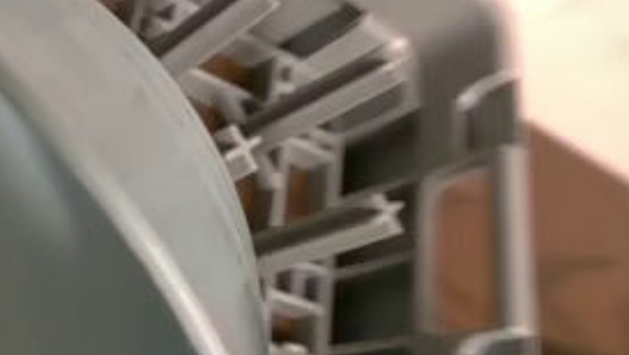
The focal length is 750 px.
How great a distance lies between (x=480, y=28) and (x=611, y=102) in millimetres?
195

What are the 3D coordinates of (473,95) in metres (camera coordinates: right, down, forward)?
(0.059, -0.031, 0.289)

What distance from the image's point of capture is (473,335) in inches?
9.81

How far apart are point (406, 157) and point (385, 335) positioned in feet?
0.232

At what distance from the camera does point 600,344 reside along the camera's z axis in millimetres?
455

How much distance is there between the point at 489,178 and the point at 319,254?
6.8 cm

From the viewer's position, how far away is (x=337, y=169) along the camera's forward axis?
1.075 feet

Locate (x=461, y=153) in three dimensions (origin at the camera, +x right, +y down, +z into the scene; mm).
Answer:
(54, -9, 284)

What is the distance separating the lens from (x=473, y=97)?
28.9 centimetres

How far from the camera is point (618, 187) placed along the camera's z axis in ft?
1.744

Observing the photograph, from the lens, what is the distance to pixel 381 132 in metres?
0.319

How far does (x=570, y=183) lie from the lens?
1.604 feet

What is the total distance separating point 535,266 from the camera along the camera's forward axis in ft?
1.425

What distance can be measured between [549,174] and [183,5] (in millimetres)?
277

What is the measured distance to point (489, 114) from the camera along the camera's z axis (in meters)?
0.282

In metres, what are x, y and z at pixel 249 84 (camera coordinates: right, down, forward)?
(-0.028, -0.040, 0.318)
